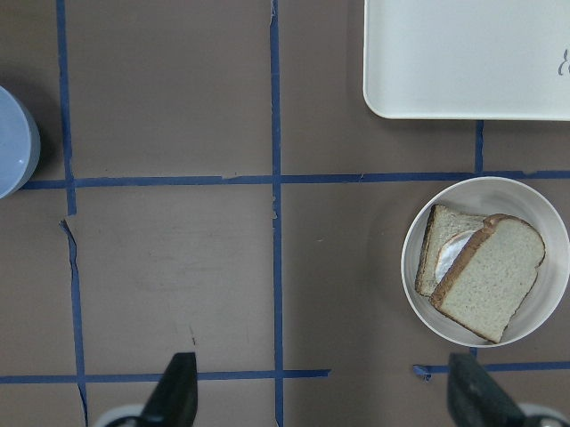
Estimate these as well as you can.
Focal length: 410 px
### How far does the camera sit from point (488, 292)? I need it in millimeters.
Estimated at 458 mm.

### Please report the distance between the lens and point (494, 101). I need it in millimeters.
Looks like 482 mm.

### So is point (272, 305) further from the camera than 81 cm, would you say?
No

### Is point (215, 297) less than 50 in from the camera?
Yes

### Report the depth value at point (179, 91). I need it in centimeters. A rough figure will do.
Somewhere near 47 cm.

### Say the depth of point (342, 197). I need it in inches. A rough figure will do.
About 19 in from the camera.

